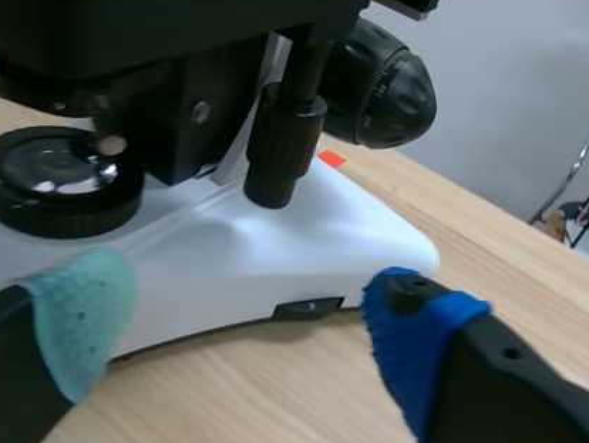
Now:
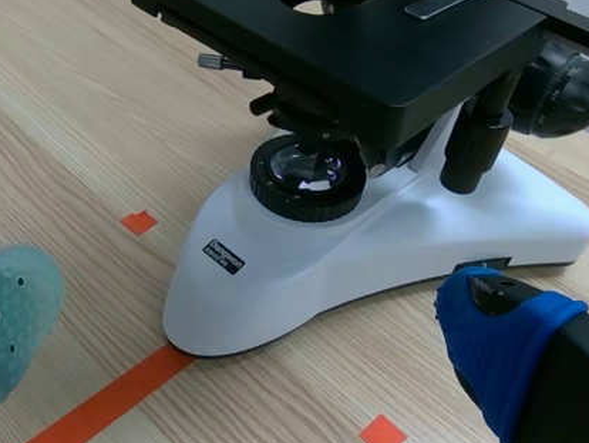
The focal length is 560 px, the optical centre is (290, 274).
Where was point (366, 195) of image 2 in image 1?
[146, 208]
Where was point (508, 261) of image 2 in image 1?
[341, 302]
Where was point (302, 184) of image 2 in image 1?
[44, 185]
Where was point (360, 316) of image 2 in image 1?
[149, 374]
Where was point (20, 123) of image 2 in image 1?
out of view
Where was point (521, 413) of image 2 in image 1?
on the gripper
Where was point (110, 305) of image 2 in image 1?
out of view
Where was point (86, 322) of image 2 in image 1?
out of view
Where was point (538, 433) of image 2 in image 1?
on the gripper
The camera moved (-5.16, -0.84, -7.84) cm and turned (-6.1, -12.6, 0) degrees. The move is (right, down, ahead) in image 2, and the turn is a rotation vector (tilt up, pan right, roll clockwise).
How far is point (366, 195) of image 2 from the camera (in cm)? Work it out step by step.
Same point in image 1: (146, 208)
Lens distortion: small
Corrected for the turn = (146, 208) rotated by (6.1, 12.6, 0) degrees = (271, 149)
Shift in x = 271 − 366 = -95 px
Pixels from centre = 271 − 290 = -19 px
Depth = (focal length × move right − pixels from centre × move ahead) ÷ shift = (560 × (-5.16) − (-19) × (-7.84)) ÷ (-95) = (-2889.6 − 148.96) ÷ (-95) = -3038.56 ÷ (-95) = 32.0 cm
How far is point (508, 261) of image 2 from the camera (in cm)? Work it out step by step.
Same point in image 1: (341, 302)
Lens distortion: small
Corrected for the turn = (341, 302) rotated by (6.1, 12.6, 0) degrees = (470, 242)
Shift in x = 470 − 508 = -38 px
Pixels from centre = 470 − 290 = 180 px
Depth = (focal length × move right − pixels from centre × move ahead) ÷ shift = (560 × (-5.16) − 180 × (-7.84)) ÷ (-38) = (-2889.6 − (-1411.2)) ÷ (-38) = -1478.4 ÷ (-38) = 38.9 cm
